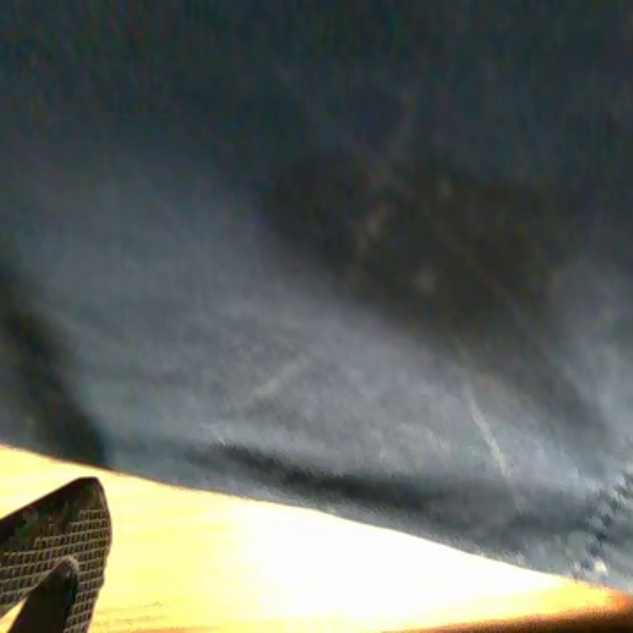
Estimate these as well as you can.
If we only count the gripper's forward direction, how far is the navy cloth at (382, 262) from the fingertips? Give it in mm. Use a full sentence.
The forward offset of the navy cloth from the gripper's fingertips along the approach axis is 8 mm.
tell me up or down in the wrist image to point at the navy cloth
Use a full sentence.
Judging by the wrist camera, the tool tip reaches alignment with the navy cloth by moving up.
